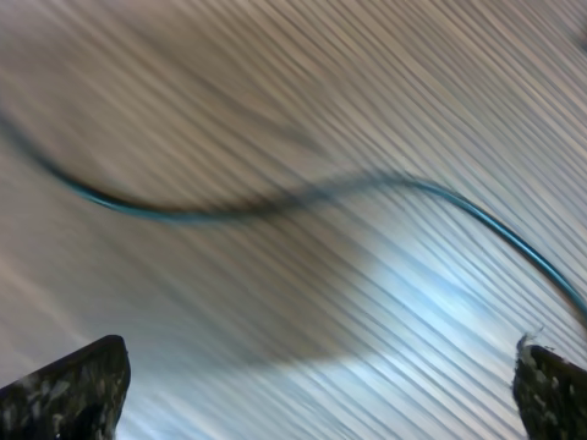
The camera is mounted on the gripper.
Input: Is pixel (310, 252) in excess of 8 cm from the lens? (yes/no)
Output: yes
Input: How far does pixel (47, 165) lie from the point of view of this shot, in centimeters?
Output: That's 17.2 cm.
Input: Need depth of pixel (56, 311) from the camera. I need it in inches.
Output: 6.8 in.
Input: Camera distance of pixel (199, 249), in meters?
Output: Estimated at 0.174 m.
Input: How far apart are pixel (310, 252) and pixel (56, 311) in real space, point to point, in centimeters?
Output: My estimate is 10.8 cm.
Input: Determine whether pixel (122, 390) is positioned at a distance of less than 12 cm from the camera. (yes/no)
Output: yes
